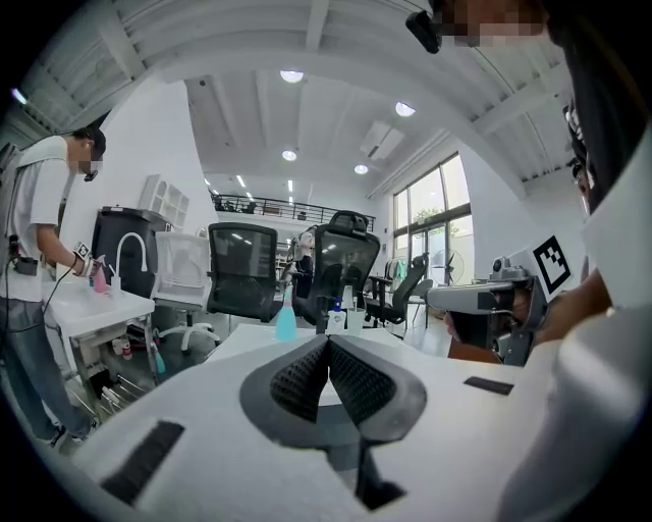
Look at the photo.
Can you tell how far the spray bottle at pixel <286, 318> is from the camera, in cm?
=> Roughly 56 cm.
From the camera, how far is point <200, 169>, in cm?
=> Roughly 255 cm.
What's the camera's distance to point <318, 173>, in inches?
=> Roughly 235 in.
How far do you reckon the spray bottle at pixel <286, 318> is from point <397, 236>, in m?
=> Roughly 6.39 m.
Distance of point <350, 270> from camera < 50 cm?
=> No.
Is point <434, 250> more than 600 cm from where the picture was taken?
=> No.
